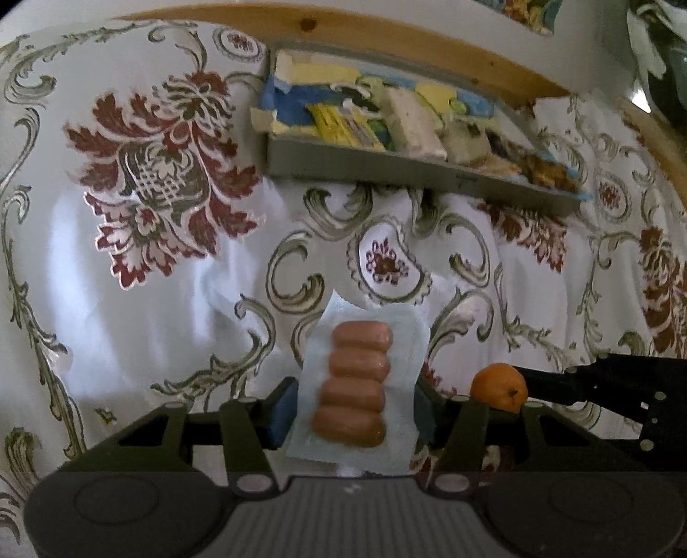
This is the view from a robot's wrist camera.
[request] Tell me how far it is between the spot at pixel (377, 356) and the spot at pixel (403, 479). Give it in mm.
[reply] 96 millimeters
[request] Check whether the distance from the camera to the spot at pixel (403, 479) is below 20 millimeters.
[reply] no
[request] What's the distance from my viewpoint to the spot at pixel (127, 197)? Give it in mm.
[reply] I'd say 178 millimeters.
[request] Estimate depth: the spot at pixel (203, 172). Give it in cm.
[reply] 22.0 centimeters from the camera.
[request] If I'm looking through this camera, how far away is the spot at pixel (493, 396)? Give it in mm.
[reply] Close to 168 millimeters.
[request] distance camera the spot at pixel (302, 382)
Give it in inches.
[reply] Close to 6.1 inches.
